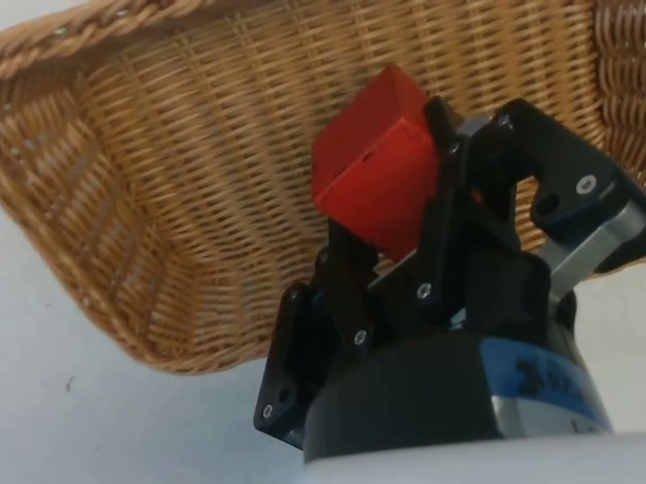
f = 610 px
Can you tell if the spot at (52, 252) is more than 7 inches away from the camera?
Yes
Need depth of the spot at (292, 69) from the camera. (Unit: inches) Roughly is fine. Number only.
11
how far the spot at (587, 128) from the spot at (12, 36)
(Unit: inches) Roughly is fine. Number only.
10
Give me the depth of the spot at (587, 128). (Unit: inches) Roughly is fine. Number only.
12
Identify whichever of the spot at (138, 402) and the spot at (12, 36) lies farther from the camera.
spot at (138, 402)
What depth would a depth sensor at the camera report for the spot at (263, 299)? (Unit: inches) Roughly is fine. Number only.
14
